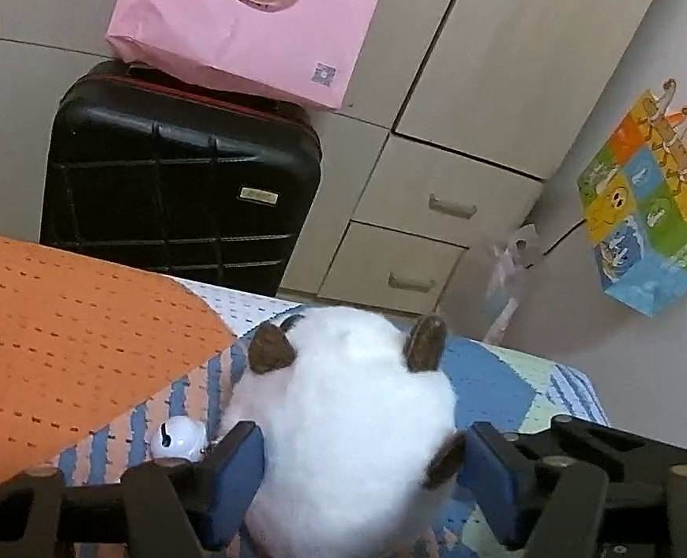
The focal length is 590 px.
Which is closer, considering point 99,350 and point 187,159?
point 99,350

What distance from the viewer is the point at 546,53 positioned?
912 mm

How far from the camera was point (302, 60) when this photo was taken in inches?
27.89

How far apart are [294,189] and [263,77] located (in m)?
0.149

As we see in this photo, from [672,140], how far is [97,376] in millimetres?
745

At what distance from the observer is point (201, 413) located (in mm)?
208

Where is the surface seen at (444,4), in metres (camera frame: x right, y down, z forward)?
(0.153, -0.426, 0.835)

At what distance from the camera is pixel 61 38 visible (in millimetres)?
755

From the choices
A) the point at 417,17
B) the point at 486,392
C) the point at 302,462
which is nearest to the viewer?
the point at 302,462

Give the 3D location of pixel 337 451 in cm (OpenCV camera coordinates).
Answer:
(-0.2, 4.5, 14.8)

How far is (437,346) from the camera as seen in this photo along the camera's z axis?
0.532ft

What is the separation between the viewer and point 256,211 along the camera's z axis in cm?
74.2

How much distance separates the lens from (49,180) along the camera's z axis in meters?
0.677

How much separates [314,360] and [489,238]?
102.0 centimetres

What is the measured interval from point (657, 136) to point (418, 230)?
506 mm

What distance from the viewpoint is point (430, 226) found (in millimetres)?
1112

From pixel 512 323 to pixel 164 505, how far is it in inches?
42.90

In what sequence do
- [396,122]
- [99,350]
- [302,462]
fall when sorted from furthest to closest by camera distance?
[396,122], [99,350], [302,462]

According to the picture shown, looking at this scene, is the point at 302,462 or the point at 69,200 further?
the point at 69,200

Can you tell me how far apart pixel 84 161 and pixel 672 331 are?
805 mm

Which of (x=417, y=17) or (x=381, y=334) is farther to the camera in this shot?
(x=417, y=17)

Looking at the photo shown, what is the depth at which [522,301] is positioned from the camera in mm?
1100

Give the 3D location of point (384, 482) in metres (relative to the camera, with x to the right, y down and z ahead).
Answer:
(0.011, 0.054, 0.150)
